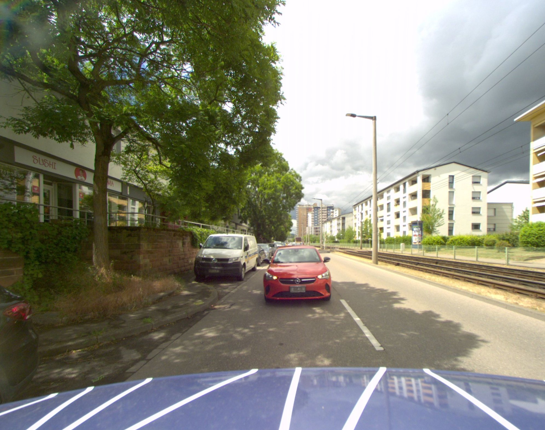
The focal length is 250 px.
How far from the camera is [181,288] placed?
7598 millimetres

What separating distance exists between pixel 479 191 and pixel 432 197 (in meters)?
8.48

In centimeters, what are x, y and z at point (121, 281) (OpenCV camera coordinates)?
(-380, 172, 667)

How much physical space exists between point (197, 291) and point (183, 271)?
3.18m

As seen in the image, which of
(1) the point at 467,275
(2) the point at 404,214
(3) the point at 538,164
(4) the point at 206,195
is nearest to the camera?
(4) the point at 206,195

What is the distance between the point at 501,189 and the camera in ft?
143

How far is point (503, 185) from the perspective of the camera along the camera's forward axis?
4303cm

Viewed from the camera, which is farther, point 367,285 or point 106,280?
point 367,285

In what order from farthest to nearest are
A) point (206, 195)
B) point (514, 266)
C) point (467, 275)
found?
point (514, 266) → point (467, 275) → point (206, 195)

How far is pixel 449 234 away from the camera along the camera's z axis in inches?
1555

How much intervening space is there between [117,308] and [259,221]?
31558 mm

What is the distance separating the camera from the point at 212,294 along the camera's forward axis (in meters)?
7.54

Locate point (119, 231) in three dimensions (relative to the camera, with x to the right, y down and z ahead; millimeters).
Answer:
(-4637, 563, 8212)

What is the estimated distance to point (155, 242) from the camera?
9081 millimetres

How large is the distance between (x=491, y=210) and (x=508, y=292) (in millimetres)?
46272

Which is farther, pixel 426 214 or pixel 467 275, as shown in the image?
pixel 426 214

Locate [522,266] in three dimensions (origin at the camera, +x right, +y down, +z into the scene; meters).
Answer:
(14.72, 2.97, 12.90)

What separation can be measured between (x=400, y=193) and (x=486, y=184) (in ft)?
45.5

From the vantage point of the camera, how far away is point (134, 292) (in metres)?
6.07

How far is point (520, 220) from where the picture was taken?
1527 inches

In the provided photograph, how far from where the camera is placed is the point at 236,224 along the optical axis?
4505 centimetres

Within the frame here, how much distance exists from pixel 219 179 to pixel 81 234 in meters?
4.59

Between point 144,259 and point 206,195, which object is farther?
point 144,259
